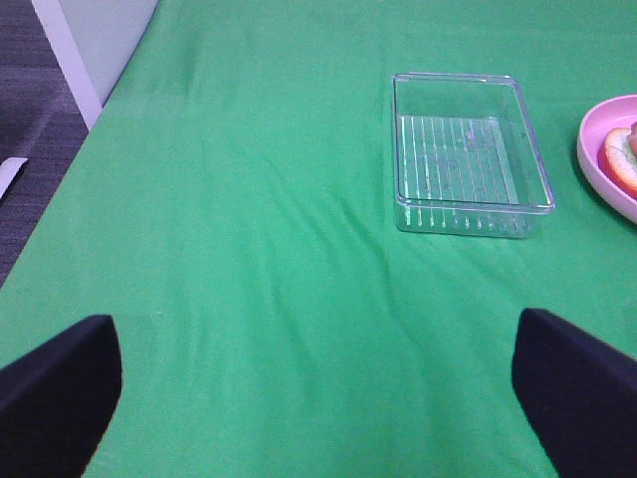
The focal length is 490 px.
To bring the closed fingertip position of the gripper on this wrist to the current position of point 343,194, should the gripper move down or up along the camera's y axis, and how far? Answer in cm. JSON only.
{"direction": "up", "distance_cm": 5.4}

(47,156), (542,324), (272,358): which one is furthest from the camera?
(47,156)

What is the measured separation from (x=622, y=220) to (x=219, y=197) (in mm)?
387

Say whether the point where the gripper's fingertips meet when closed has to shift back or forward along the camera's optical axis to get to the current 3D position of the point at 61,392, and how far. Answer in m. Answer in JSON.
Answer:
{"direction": "back", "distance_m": 0.026}

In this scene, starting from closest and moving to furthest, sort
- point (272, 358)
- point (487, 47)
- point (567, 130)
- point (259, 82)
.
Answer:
point (272, 358), point (567, 130), point (259, 82), point (487, 47)

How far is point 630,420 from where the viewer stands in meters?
0.081

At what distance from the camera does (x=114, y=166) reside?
511 millimetres

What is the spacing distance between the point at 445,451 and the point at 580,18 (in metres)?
0.648

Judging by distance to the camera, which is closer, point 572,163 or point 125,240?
point 125,240

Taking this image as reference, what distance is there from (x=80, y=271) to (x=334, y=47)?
0.427 meters

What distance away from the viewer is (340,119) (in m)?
0.564

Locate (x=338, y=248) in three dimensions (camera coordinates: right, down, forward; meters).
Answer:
(0.020, 0.028, 0.445)

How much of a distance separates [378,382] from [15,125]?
5.455 feet

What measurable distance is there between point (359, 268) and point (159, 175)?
22.8 cm

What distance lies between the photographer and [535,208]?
0.423m

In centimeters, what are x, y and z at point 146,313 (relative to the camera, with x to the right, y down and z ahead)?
(-13.8, 7.8, 40.3)

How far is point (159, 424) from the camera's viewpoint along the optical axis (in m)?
0.348

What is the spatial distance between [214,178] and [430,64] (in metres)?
0.326

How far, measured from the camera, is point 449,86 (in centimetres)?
54.6

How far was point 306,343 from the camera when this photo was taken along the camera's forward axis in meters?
0.386

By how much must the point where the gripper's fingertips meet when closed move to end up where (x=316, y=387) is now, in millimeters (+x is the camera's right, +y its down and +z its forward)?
(0, 94, 243)

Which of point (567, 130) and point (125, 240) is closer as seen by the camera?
point (125, 240)

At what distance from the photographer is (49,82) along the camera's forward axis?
1760 millimetres

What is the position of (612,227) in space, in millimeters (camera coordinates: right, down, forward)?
(278, 10, 465)

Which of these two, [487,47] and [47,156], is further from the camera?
[47,156]

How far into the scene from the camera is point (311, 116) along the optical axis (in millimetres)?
568

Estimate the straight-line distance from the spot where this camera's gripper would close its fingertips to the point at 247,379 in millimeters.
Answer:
267
